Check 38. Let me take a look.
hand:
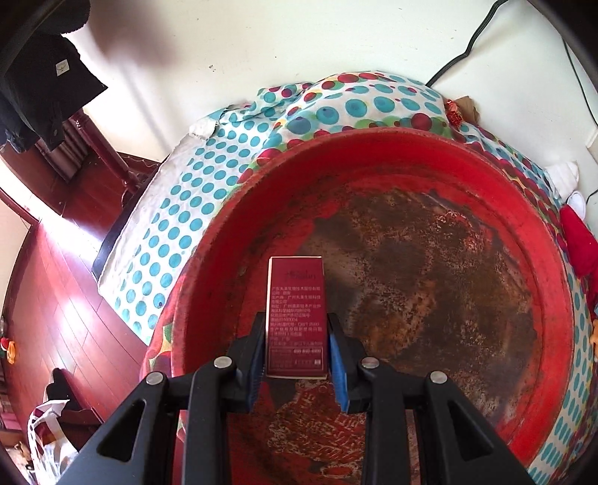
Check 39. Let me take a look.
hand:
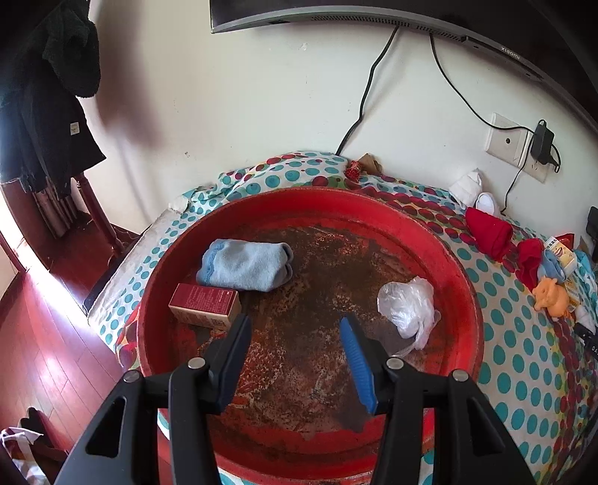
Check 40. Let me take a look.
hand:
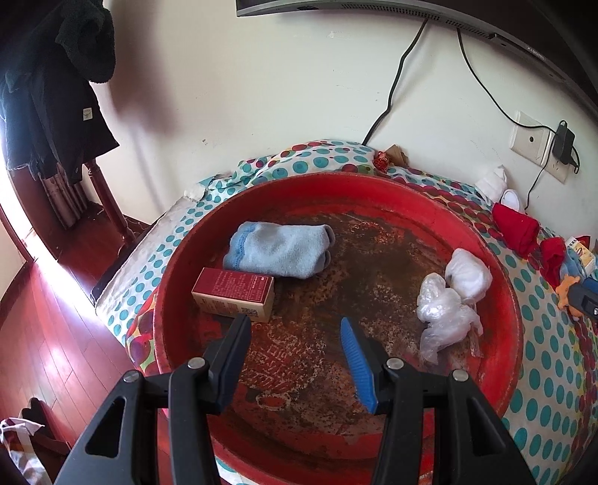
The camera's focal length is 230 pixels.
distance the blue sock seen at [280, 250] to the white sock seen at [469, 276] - 0.171 metres
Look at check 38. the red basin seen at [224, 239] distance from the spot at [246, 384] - 0.091 metres
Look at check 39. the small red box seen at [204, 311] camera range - 0.188 metres
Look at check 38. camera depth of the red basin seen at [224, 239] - 0.137 metres
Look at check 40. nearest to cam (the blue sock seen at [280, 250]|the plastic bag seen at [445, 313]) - The plastic bag
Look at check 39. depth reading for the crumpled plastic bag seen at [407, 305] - 0.179 metres
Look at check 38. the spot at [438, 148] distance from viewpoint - 0.164 metres
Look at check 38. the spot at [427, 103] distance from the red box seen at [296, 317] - 0.301 metres
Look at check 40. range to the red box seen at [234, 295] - 0.173 metres
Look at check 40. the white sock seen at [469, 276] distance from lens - 0.159 metres
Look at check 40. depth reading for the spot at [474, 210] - 0.305 metres
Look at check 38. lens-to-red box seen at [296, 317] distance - 0.111 metres
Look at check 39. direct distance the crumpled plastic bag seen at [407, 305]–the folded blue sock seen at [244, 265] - 0.153 metres
